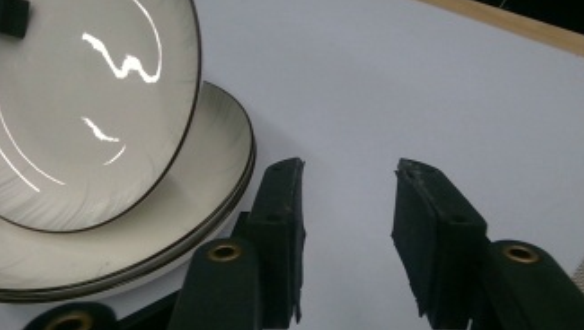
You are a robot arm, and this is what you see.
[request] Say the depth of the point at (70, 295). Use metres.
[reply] 0.18 m.
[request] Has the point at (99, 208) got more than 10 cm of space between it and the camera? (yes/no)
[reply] Yes.
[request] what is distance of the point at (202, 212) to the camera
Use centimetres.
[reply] 24 cm.
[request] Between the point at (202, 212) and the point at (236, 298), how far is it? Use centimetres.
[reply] 18 cm.
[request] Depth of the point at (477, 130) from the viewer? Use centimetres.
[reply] 29 cm.
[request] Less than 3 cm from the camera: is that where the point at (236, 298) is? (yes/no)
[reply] No.
